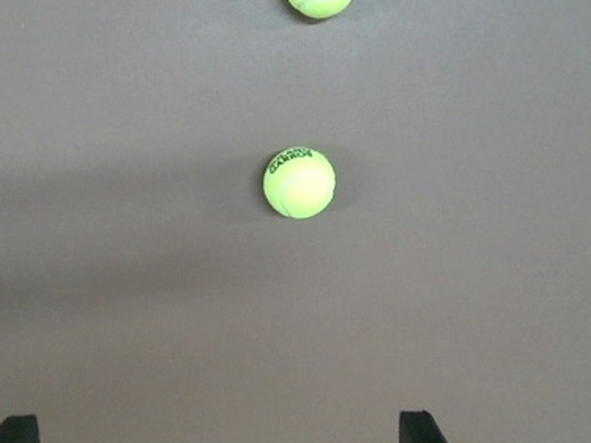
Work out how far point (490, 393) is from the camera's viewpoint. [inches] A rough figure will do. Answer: Roughly 28 inches
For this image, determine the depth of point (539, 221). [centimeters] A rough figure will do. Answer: Roughly 65 centimeters
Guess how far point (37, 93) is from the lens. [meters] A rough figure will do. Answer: Roughly 0.57 meters
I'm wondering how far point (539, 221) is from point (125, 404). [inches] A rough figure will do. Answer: Roughly 19 inches
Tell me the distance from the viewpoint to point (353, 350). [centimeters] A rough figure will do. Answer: Roughly 67 centimeters
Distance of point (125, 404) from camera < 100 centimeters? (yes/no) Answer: Yes
